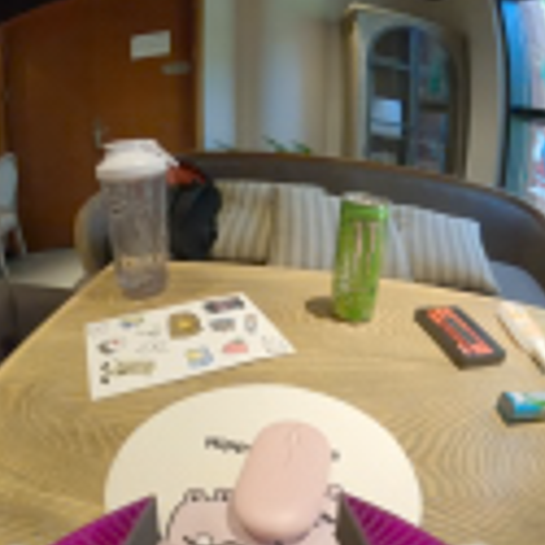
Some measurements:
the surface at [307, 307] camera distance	0.50 meters
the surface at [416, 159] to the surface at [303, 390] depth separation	2.16 meters
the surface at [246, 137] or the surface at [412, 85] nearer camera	the surface at [412, 85]
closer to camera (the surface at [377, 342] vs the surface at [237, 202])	the surface at [377, 342]
